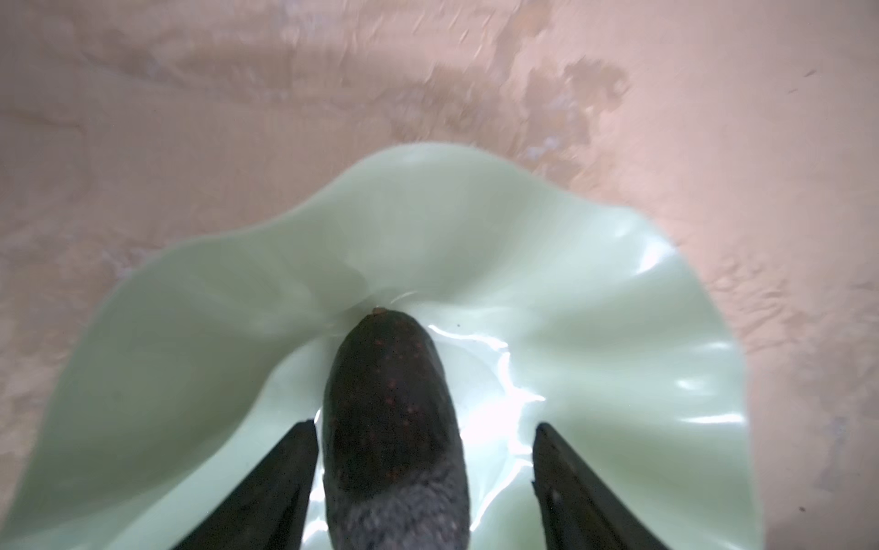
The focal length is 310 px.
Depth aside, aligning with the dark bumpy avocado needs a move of 8 millimetres left and 3 millimetres down.
